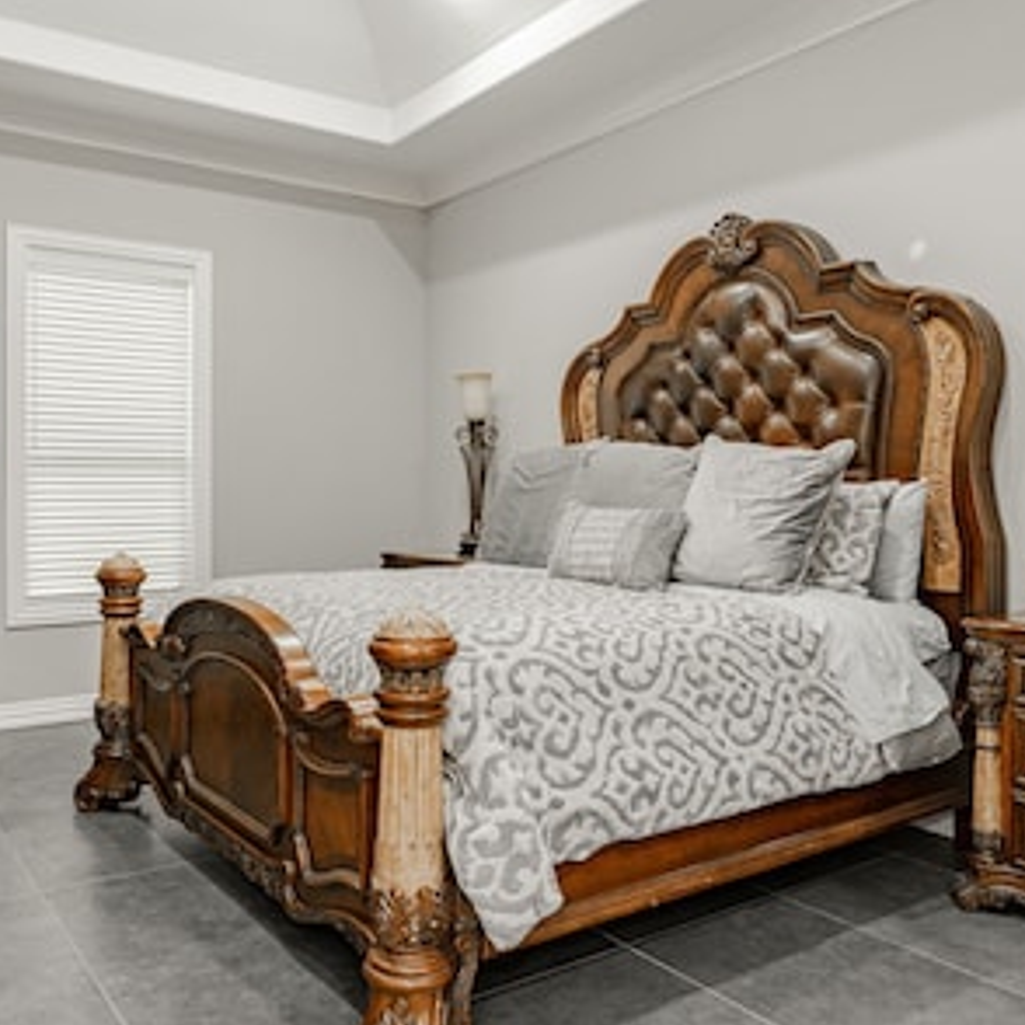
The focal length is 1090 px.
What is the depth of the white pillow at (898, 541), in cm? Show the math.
Edge pixels: (916, 481), (891, 602)
Physical span ≈ 38.5 cm
Span in the image = √((916 - 891)² + (602 - 481)²) = 124 px
Depth = focal length · physical span / span in the image = 1090 · 38.5 / 124 = 338.4 cm
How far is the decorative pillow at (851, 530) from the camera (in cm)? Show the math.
Edge pixels: (866, 481), (834, 591)
Physical span ≈ 35.5 cm
Span in the image = √((866 - 834)² + (591 - 481)²) = 115 px
Depth = focal length · physical span / span in the image = 1090 · 35.5 / 115 = 336.5 cm
